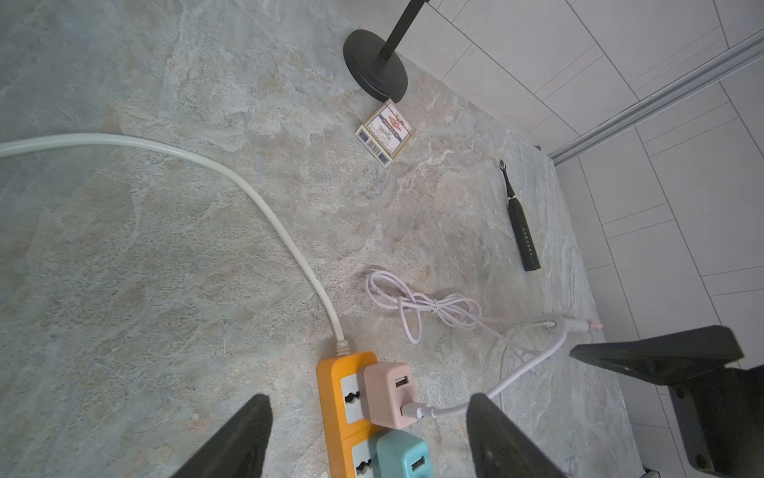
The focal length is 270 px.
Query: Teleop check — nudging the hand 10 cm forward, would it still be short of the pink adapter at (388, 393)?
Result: no
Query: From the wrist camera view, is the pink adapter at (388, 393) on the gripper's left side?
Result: no
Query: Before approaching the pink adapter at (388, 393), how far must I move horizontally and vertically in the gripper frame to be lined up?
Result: right: 1.3 cm; down: 9.5 cm
